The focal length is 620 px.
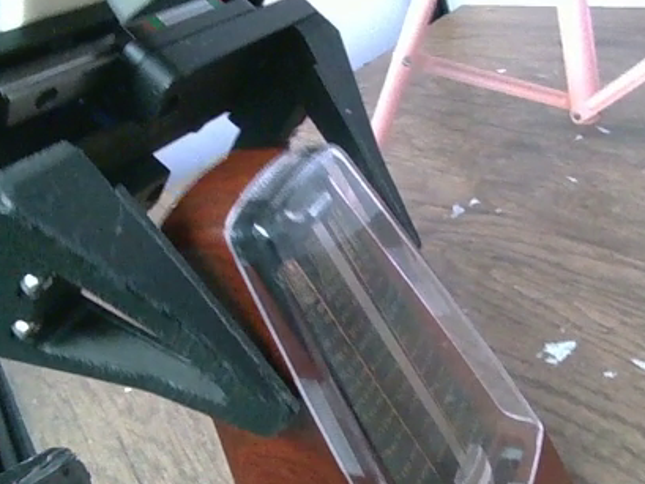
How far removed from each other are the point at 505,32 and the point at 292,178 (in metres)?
0.660

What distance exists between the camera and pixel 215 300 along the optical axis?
137 millimetres

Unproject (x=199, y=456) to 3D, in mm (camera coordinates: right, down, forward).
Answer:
(-71, 125, 359)

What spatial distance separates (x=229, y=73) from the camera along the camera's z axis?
174mm

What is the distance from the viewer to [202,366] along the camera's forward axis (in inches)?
5.50

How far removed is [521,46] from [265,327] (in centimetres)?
62.4

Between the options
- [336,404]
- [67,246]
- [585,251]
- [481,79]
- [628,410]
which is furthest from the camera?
[481,79]

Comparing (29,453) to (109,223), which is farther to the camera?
(29,453)

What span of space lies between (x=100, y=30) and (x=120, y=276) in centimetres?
6.3

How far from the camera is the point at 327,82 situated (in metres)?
0.182

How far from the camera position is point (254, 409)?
0.468ft

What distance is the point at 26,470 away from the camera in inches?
3.33

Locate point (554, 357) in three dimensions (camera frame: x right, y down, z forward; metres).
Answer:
(0.125, 0.062, 0.320)

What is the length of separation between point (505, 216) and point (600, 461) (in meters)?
0.208

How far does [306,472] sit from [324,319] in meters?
0.048

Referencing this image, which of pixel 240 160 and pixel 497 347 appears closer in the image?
pixel 240 160

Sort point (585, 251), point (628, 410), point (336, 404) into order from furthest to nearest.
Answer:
point (585, 251) > point (628, 410) > point (336, 404)

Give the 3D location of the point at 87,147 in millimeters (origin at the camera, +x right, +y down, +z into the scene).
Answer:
(-57, -23, 157)

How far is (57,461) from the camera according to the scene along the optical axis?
89 millimetres

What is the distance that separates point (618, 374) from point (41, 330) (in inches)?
10.41

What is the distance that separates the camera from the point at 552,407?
0.296 meters

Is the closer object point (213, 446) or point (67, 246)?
point (67, 246)

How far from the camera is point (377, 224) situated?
165 millimetres
